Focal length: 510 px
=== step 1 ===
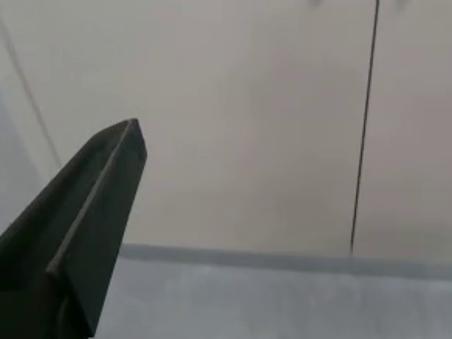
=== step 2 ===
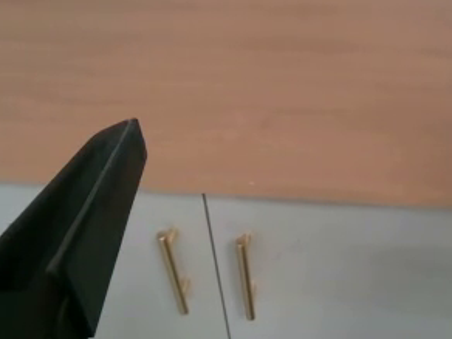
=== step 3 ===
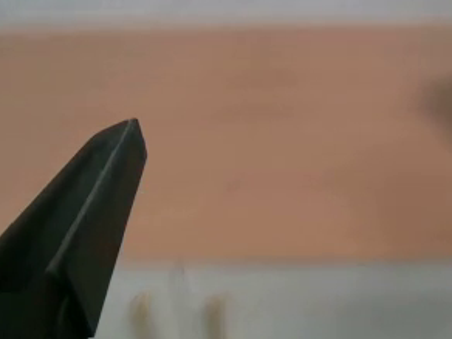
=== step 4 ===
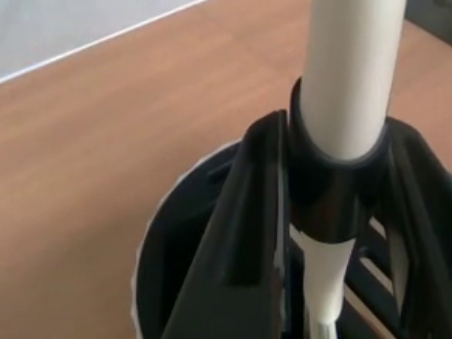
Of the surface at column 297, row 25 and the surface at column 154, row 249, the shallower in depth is the surface at column 154, row 249.
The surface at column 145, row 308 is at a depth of 18.0cm.
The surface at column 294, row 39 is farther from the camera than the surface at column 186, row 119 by 8.9cm.
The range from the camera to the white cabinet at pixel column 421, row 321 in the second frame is 59.4cm.
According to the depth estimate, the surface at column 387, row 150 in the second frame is 45.9cm from the camera.
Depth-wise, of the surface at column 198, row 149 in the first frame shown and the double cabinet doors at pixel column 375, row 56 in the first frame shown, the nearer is the double cabinet doors at pixel column 375, row 56 in the first frame shown.
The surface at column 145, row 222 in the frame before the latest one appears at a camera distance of 52.2cm.
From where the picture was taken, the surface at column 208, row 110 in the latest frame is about 52.8cm away.
